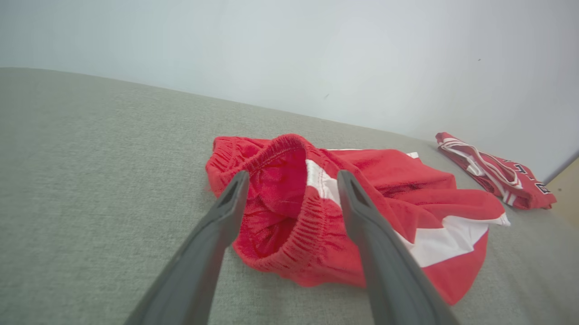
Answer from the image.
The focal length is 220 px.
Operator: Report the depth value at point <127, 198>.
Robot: 0.167 m
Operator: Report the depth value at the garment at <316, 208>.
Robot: 0.122 m
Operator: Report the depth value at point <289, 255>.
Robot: 0.119 m
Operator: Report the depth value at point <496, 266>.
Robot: 0.232 m
